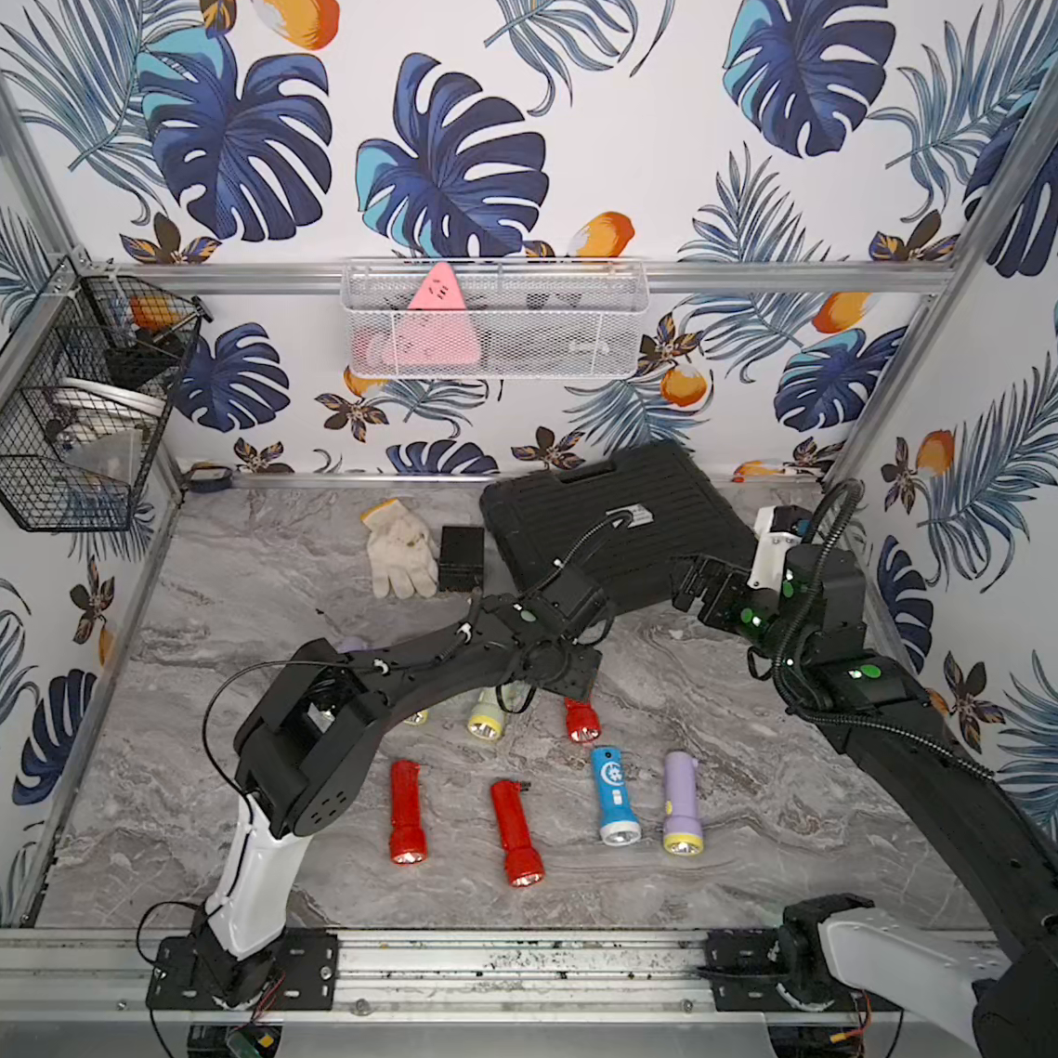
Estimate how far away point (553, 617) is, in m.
0.727
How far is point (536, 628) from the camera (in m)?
0.677
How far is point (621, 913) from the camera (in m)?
0.804
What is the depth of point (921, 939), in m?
0.575
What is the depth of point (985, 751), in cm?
91.8
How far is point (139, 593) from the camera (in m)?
1.145
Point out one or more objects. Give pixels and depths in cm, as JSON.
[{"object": "black wire basket", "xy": [63, 433], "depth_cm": 85.5}, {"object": "purple flashlight", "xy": [683, 836], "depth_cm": 82.2}, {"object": "aluminium base rail", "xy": [437, 971], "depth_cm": 77.3}, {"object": "blue flashlight", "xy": [620, 821], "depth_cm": 83.5}, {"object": "pink triangle object", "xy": [422, 346], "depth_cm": 90.5}, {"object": "small black box", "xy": [462, 566], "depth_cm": 106.7}]
